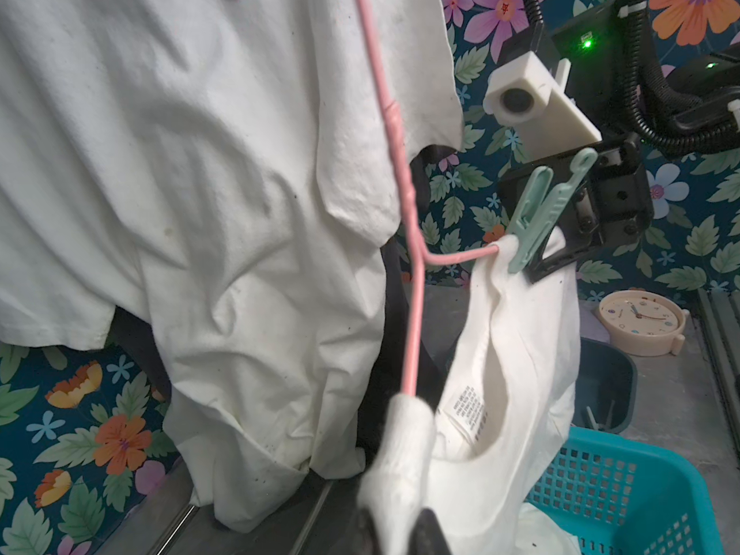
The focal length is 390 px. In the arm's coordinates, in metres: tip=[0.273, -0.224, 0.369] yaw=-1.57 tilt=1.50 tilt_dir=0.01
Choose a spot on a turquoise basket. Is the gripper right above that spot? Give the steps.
Turquoise basket: at (620, 493)
Where the gripper would land: (400, 527)
Error right in the image ≈ 0.183 m
Error up in the image ≈ 0.194 m
Image right, in the arm's axes = (cos(yaw), sin(yaw)) = (cos(-1.57), sin(-1.57)) = (0.001, -1.000)
Image up, in the arm's axes = (-sin(yaw), cos(yaw)) = (1.000, 0.001)
Move = error right × image right + error up × image up = 0.183 × (0.001, -1.000) + 0.194 × (1.000, 0.001) = (0.194, -0.183) m
Goal = tip + move = (0.273, -0.224) + (0.194, -0.183) = (0.467, -0.407) m
Length of the move = √(0.194² + (-0.183)²) = 0.267 m
Lined up (within 0.02 m)? 0.267 ≥ 0.02, so no
